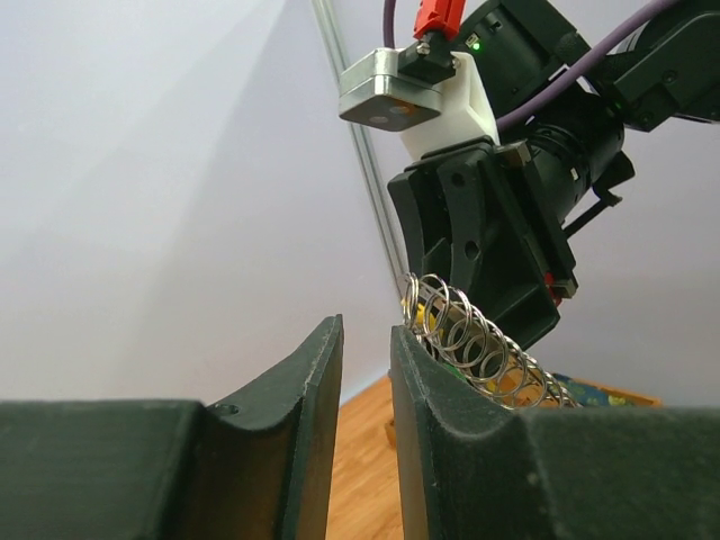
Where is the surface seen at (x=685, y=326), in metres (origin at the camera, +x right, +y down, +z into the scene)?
(0.463, 0.077, 0.630)

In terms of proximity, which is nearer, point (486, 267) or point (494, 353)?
point (494, 353)

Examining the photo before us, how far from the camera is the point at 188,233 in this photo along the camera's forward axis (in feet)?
2.621

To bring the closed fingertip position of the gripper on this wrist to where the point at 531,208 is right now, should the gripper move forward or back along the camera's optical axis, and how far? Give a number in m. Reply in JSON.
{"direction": "forward", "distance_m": 0.069}

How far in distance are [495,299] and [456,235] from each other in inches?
1.60

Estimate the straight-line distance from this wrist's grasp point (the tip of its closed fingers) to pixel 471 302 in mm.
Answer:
85

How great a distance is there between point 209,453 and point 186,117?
0.864m

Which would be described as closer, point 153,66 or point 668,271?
point 668,271

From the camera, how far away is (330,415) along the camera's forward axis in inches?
4.49

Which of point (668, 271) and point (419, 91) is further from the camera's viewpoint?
point (668, 271)

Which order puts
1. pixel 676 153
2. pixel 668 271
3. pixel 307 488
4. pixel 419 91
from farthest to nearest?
1. pixel 668 271
2. pixel 676 153
3. pixel 419 91
4. pixel 307 488

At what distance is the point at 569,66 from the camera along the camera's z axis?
0.251m

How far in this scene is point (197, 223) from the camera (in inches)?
31.80

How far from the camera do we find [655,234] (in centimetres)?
61.8

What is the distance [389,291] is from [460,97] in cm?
88.3

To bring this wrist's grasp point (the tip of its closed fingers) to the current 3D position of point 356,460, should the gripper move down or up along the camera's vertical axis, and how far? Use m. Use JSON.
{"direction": "down", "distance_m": 0.314}

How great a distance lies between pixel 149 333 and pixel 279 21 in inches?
25.91

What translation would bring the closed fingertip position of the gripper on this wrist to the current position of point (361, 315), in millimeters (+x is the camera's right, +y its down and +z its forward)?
(-12, 79, 887)

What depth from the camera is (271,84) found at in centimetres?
87.9

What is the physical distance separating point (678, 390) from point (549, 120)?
2.026 ft

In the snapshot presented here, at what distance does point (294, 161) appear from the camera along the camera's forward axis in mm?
917

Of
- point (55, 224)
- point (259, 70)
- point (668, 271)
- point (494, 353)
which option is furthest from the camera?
point (259, 70)

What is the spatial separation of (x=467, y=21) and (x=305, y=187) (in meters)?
0.707

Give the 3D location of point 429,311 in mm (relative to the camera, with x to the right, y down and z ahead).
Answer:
(22, 13, 156)

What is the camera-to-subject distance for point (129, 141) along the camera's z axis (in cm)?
73.7

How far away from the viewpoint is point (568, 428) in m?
0.034

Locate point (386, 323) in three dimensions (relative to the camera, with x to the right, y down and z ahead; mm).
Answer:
(48, 121, 1080)
